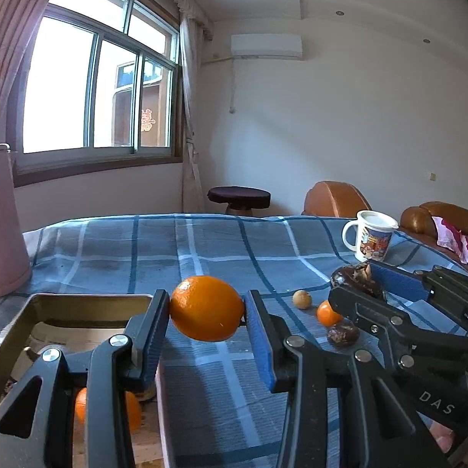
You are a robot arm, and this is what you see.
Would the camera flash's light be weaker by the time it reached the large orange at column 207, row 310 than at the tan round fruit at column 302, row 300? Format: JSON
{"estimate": "no"}
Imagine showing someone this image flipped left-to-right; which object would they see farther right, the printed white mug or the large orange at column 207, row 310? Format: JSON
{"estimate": "the large orange"}
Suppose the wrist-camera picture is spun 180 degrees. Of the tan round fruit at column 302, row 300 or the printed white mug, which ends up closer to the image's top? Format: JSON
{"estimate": "the tan round fruit"}
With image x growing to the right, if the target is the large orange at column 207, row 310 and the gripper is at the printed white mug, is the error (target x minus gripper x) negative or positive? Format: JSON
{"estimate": "negative"}
